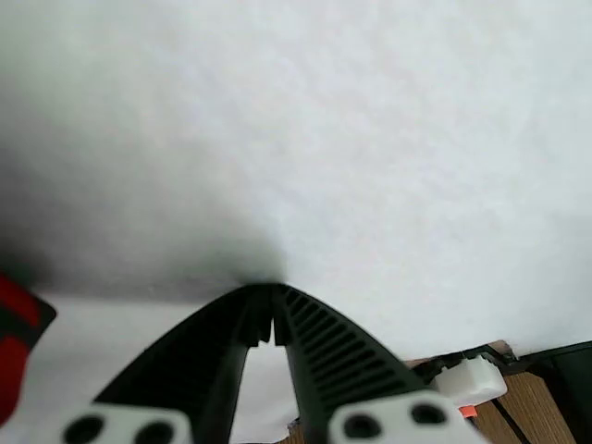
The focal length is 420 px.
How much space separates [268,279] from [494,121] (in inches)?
3.24

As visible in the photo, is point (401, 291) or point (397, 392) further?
point (401, 291)

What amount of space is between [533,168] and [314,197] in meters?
0.067

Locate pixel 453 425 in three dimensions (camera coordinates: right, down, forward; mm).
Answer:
(29, 36, 74)

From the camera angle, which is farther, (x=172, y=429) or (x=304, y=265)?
(x=304, y=265)

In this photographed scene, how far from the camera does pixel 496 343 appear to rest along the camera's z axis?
0.780ft

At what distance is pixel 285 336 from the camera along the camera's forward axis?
0.368ft

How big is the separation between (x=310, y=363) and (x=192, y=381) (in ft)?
0.083

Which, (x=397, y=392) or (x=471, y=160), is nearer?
(x=397, y=392)

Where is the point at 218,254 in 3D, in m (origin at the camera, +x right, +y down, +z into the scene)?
(-0.020, 0.011, 0.126)

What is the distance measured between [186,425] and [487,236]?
11.9 cm

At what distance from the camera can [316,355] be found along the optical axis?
95 mm

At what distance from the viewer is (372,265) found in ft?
0.488

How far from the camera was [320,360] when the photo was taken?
9.3 centimetres

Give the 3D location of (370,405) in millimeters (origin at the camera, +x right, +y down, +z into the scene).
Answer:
(15, 34, 77)

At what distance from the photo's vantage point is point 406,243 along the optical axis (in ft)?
0.465

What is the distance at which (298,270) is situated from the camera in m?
0.142

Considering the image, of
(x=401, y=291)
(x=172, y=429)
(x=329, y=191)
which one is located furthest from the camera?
(x=401, y=291)

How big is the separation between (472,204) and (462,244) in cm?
2.2

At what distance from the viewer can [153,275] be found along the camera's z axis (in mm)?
126

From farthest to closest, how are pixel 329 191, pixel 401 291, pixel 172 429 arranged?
pixel 401 291, pixel 329 191, pixel 172 429

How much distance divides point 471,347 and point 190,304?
168mm

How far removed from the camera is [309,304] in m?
0.112
